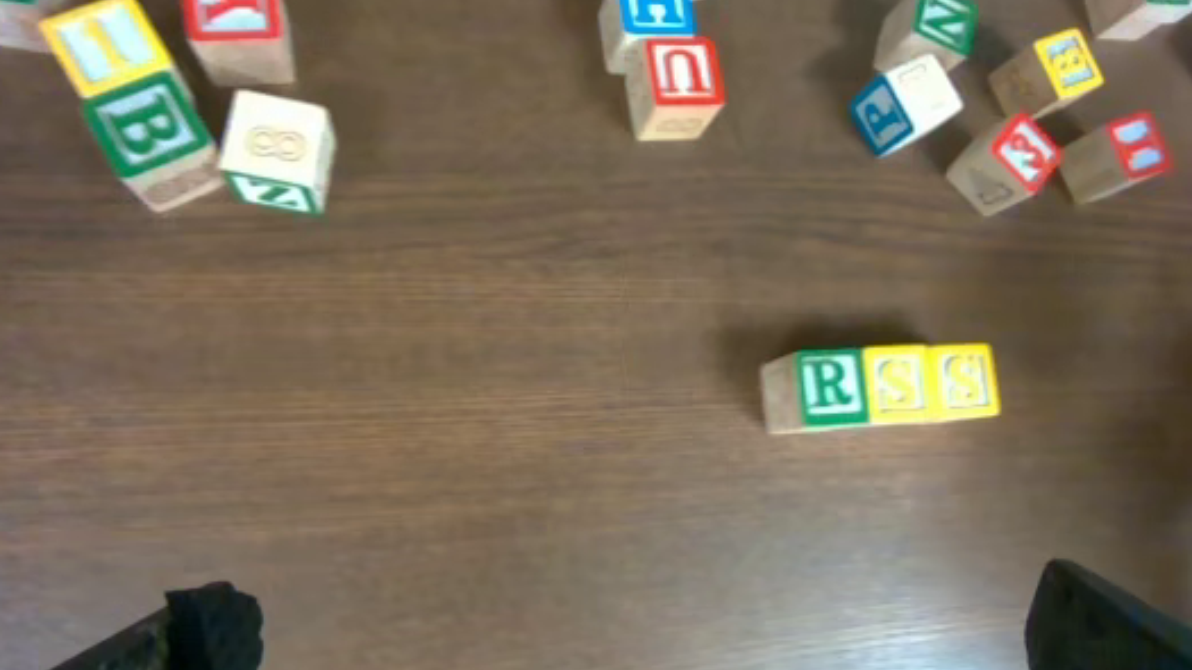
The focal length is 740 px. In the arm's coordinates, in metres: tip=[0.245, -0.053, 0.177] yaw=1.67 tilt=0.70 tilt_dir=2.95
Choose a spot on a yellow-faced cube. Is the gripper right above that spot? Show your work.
Yellow-faced cube: at (961, 362)
Going straight down, the gripper lands at: (497, 549)
Gap right in the picture ~ 0.183 m
Gap up in the picture ~ 0.076 m
Picture right, in the arm's axes = (cos(yaw), sin(yaw)) = (cos(1.67), sin(1.67)) = (-0.099, 0.995)
Picture up, in the arm's axes = (-sin(yaw), cos(yaw)) = (-0.995, -0.099)
Move = gap right * picture right + gap up * picture up = 0.183 * (-0.099, 0.995) + 0.076 * (-0.995, -0.099) = (-0.094, 0.175) m
Target = tip + move = (0.245, -0.053) + (-0.094, 0.175) = (0.151, 0.122) m
Distance to move = sqrt((-0.094)**2 + 0.175**2) = 0.199 m
Lined up (within 0.02 m)? 0.199 >= 0.02, so no
